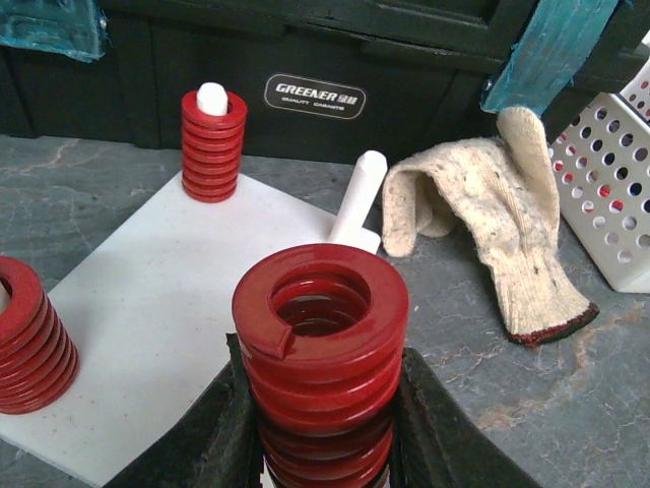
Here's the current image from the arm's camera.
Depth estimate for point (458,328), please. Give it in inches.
8.5 in
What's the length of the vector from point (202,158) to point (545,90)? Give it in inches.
8.0 in
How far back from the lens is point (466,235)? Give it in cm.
26.7 cm
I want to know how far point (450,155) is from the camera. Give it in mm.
222 mm
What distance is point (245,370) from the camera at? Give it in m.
0.077 m
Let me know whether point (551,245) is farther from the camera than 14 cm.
yes
